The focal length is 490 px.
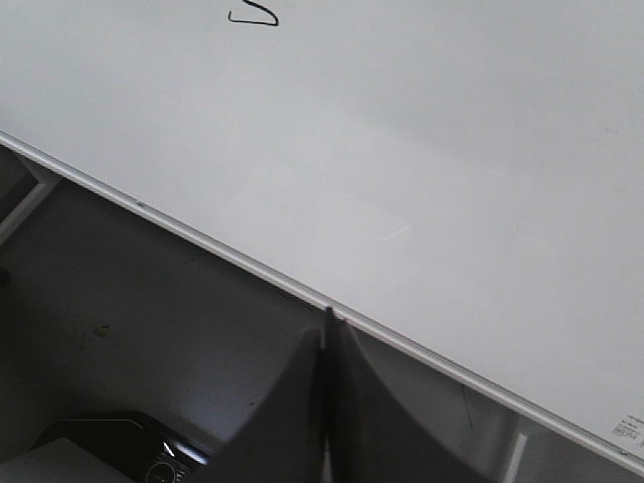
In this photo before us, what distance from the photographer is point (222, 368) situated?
1.148 m

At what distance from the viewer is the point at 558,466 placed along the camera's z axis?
3.436 ft

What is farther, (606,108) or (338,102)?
(338,102)

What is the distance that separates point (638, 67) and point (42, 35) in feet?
1.682

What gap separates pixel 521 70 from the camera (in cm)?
34.0

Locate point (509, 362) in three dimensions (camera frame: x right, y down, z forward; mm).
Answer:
(169, 118, 443)

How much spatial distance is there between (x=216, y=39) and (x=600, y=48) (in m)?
0.287

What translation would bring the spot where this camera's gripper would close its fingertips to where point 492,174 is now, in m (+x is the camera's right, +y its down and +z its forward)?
(0.129, -0.074, 0.261)

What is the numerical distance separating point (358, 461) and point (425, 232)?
367 mm

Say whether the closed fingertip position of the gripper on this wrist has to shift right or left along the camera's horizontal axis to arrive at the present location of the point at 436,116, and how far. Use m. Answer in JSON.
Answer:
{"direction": "right", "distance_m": 0.086}

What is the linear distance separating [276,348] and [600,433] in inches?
31.96

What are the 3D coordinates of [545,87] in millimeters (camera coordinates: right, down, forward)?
(154, -97, 339)

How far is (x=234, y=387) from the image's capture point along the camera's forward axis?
3.708 ft

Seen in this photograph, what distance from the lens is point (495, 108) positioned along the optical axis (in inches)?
14.02

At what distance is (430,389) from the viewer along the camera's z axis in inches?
44.68

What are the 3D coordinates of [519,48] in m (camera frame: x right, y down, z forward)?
(0.134, -0.121, 0.335)

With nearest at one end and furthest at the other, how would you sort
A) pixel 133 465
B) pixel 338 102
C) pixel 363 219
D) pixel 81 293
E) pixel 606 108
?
pixel 606 108 < pixel 338 102 < pixel 363 219 < pixel 133 465 < pixel 81 293

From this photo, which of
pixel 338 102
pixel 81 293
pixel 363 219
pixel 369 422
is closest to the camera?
pixel 369 422

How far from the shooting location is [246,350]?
1.164 meters

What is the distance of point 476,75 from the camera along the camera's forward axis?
1.154 feet

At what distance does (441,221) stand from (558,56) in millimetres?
146

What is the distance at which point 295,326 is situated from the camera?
1183 millimetres

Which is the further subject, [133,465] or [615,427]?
[133,465]

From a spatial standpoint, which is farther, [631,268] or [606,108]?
[631,268]

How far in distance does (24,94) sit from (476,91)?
0.466 meters

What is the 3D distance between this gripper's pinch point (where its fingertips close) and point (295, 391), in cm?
3.4

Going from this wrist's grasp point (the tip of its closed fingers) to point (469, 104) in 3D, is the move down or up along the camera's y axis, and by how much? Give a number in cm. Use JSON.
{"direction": "up", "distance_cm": 12.3}
